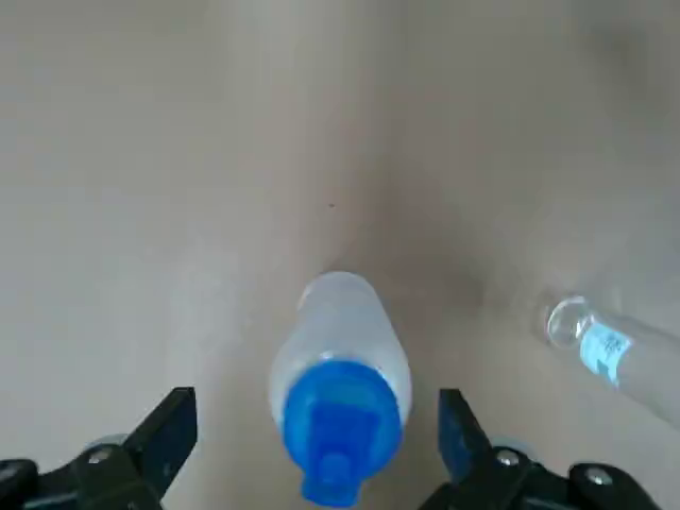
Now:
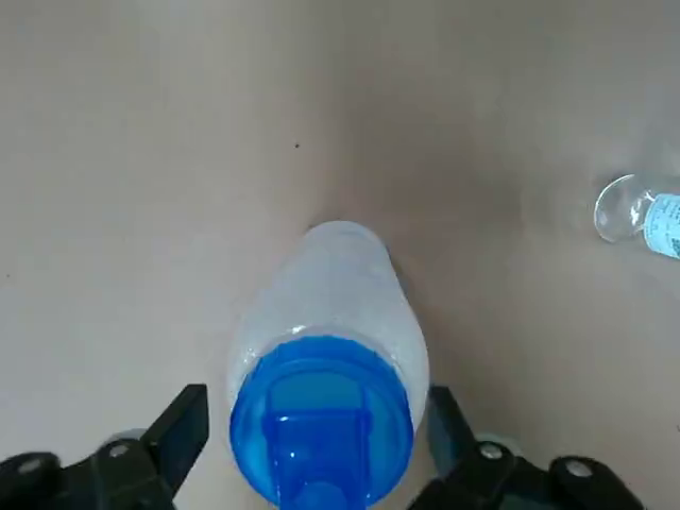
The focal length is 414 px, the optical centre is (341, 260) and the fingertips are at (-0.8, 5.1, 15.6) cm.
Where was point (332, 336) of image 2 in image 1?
[353, 361]
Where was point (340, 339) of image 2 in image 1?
[358, 364]
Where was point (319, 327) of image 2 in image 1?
[345, 355]
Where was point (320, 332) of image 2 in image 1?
[345, 358]
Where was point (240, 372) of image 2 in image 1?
[289, 377]
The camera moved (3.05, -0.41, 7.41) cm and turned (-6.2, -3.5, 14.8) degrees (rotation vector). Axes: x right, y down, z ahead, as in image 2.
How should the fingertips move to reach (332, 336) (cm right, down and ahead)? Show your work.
In image 1: (353, 361)
Lens distortion: small
Corrected for the turn = (353, 361) rotated by (6.2, 3.5, -14.8) degrees = (397, 306)
Parallax in x = 397 - 332 = 65 px
Pixels from centre = 397 - 341 = 56 px
Depth = (focal length * move right - pixels from centre * move ahead) / parallax = (414 * 3.05 - 56 * 7.41) / 65 = (1262.7 - 414.96) / 65 = 847.74 / 65 = 13.0 cm
Right of the camera = (x - centre x) * depth / focal length = (332 - 341) * 13.0 / 414 = -0.3 cm
Down from the camera = (y - centre y) * depth / focal length = (336 - 260) * 13.0 / 414 = 2.4 cm
Offset = (right, down, depth) - fingertips = (-0.3, 2.4, 13.0) - (-0.8, 5.1, 15.6) = (0.5, -2.7, -2.6) cm
If I closed now, would that point be between the fingertips? no
